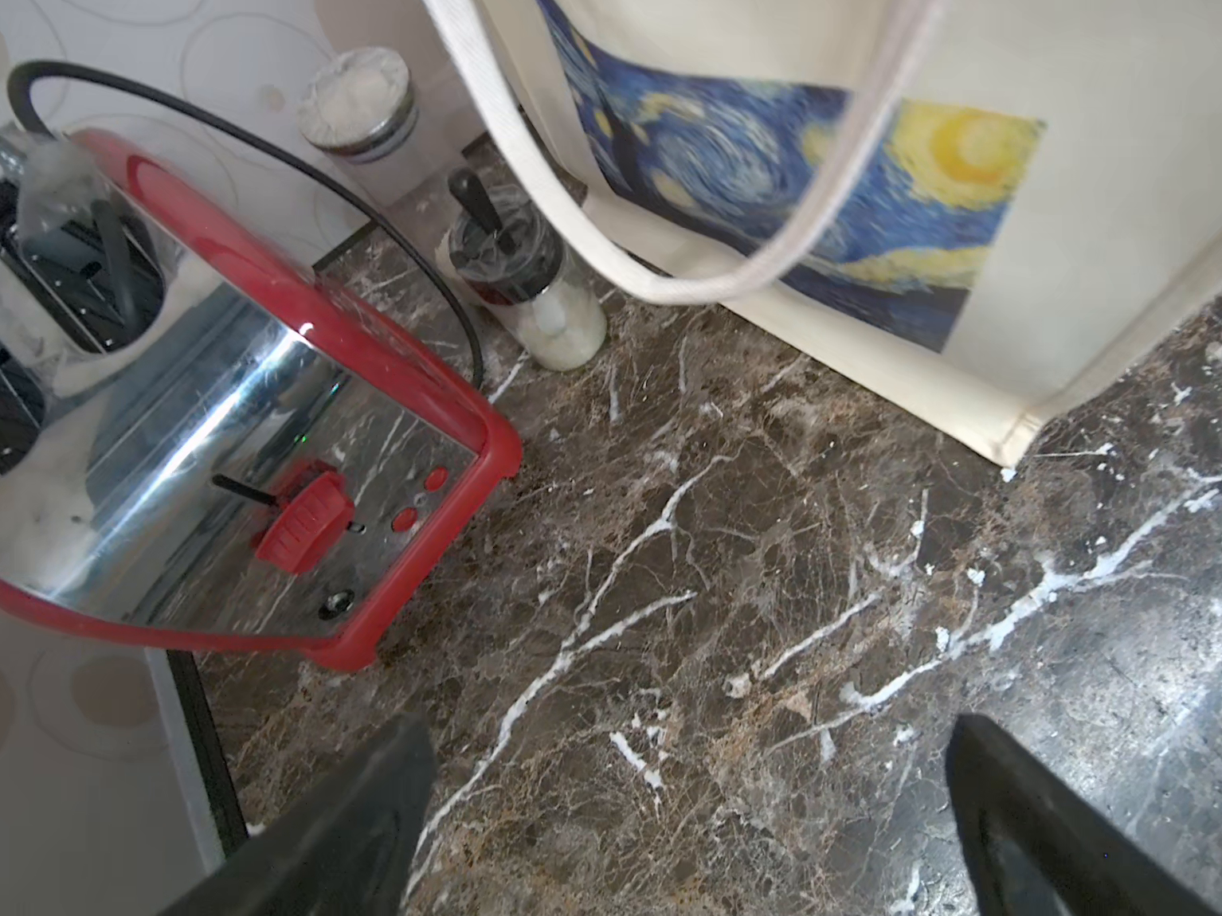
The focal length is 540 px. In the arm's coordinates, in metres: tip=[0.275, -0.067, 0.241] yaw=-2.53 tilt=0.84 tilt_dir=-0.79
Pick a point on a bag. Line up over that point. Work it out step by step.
Bag: at (1141, 114)
Where the gripper would land: (767, 675)
Error right in the picture ≈ 0.125 m
Error up in the picture ≈ 0.145 m
Picture right, in the arm's axes = (cos(yaw), sin(yaw)) = (cos(-2.53), sin(-2.53)) = (-0.819, -0.574)
Picture up, in the arm's axes = (-sin(yaw), cos(yaw)) = (0.574, -0.819)
Move = error right × picture right + error up × picture up = 0.125 × (-0.819, -0.574) + 0.145 × (0.574, -0.819) = (-0.019, -0.191) m
New position = tip + move = (0.275, -0.067) + (-0.019, -0.191) = (0.256, -0.258) m
Length of the move = √((-0.019)² + (-0.191)²) = 0.192 m
Lined up already (within 0.02 m)? 0.192 ≥ 0.02, so no
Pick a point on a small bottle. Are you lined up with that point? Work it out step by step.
Small bottle: at (515, 260)
Where the gripper would land: (767, 675)
Error right in the picture ≈ -0.122 m
Error up in the picture ≈ 0.205 m
Picture right, in the arm's axes = (cos(yaw), sin(yaw)) = (cos(-2.53), sin(-2.53)) = (-0.819, -0.574)
Picture up, in the arm's axes = (-sin(yaw), cos(yaw)) = (0.574, -0.819)
Move = error right × picture right + error up × picture up = -0.122 × (-0.819, -0.574) + 0.205 × (0.574, -0.819) = (0.218, -0.098) m
New position = tip + move = (0.275, -0.067) + (0.218, -0.098) = (0.493, -0.165) m
Length of the move = √(0.218² + (-0.098)²) = 0.239 m
Lined up (within 0.02 m)? 0.239 ≥ 0.02, so no
